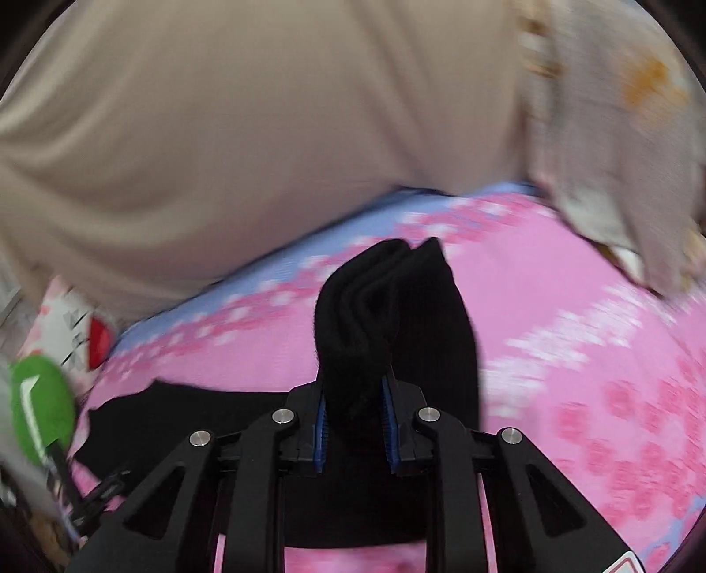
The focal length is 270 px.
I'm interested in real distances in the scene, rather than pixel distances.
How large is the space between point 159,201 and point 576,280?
650mm

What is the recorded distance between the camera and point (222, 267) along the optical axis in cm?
54.9

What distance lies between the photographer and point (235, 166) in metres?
0.368

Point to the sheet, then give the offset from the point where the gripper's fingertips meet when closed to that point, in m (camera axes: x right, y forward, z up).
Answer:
[573, 351], offset (0.215, 0.072, -0.019)

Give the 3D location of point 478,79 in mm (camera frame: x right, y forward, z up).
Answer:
(198, 298, 346)

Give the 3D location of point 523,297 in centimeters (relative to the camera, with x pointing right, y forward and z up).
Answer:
(19.6, 27.3, -0.1)

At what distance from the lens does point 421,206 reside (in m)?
0.484

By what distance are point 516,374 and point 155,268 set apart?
0.670m

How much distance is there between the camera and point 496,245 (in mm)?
349

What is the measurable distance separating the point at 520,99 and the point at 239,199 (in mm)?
518

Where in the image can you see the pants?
(375, 309)

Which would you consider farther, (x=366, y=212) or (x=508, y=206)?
(x=366, y=212)

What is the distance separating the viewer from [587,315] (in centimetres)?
21.5

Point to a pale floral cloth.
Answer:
(617, 154)

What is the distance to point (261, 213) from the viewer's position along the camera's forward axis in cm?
44.4

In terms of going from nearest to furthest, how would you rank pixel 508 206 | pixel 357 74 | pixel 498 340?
pixel 498 340 < pixel 357 74 < pixel 508 206

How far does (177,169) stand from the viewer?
0.342 meters

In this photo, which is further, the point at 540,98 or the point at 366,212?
the point at 366,212

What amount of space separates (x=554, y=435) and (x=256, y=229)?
0.526 metres

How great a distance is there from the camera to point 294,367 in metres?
0.333
